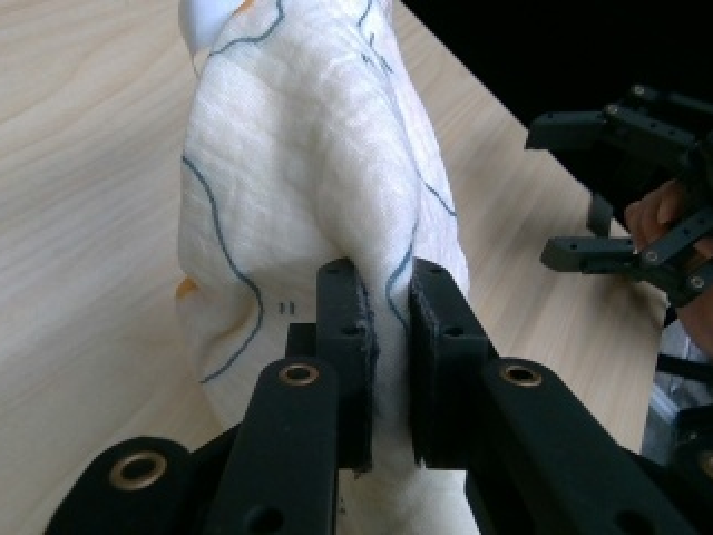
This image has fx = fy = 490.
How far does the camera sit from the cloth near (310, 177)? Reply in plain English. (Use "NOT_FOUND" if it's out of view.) Roughly 10.1 centimeters.
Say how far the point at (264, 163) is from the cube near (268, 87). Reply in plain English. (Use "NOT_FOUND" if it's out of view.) NOT_FOUND
